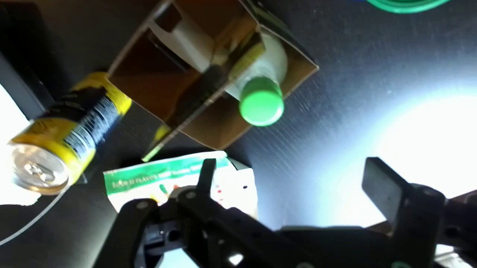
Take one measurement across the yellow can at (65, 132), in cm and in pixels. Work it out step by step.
Physical size: about 5.6 cm
Edges: (47, 110), (90, 162)
Apparent size = sqrt((90 - 47)^2 + (162 - 110)^2) = 67 px
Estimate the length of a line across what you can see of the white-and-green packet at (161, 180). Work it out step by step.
Physical size: about 22.1 cm
Edges: (104, 178), (255, 185)
Apparent size = sqrt((255 - 104)^2 + (185 - 178)^2) = 151 px
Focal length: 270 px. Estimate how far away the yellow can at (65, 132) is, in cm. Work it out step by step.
Depth = focal length * physical size / apparent size = 270 * 5.6 / 67 = 22.6 cm
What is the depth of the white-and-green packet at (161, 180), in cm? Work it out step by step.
Depth = focal length * physical size / apparent size = 270 * 22.1 / 151 = 39.5 cm
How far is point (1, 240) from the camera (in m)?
0.507
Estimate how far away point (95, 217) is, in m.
0.476
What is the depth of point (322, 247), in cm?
8.7
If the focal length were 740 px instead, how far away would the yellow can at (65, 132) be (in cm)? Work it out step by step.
Depth = focal length * physical size / apparent size = 740 * 5.6 / 67 = 61.9 cm
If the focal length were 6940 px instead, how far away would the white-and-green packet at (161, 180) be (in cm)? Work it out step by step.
Depth = focal length * physical size / apparent size = 6940 * 22.1 / 151 = 1015.7 cm
